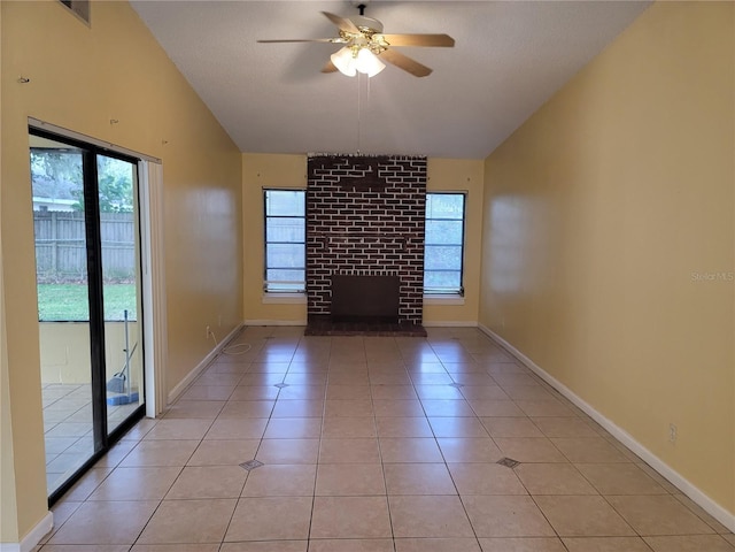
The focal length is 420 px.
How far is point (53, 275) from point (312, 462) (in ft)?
5.64

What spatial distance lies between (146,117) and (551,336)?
12.0 ft

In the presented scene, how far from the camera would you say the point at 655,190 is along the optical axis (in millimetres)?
2438

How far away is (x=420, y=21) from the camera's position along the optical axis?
2783mm

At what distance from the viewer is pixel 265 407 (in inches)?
127

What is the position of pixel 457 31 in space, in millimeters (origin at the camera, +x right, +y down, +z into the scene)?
(622, -1685, 2900)

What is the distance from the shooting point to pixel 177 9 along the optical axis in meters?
2.67

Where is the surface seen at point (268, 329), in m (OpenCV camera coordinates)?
(-1.39, 0.75, 5.88)

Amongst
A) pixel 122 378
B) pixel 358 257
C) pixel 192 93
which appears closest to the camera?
pixel 122 378

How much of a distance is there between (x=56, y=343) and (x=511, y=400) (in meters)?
3.17

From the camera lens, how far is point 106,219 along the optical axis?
255cm

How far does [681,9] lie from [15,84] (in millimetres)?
3194

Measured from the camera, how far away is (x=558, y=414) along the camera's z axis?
125 inches

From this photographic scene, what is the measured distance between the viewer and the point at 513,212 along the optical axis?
4812 millimetres

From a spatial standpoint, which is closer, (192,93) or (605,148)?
(605,148)

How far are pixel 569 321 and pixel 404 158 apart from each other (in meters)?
3.38

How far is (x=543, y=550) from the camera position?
5.89 feet

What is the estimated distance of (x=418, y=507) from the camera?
2.06m

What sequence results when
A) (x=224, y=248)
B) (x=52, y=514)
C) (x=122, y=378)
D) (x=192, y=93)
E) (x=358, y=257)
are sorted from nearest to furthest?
(x=52, y=514), (x=122, y=378), (x=192, y=93), (x=224, y=248), (x=358, y=257)

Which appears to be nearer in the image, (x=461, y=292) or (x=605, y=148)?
(x=605, y=148)

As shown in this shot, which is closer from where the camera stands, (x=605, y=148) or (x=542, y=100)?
(x=605, y=148)

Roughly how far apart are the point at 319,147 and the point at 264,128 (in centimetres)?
92

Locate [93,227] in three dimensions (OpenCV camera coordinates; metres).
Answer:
(-1.56, -0.28, 2.39)
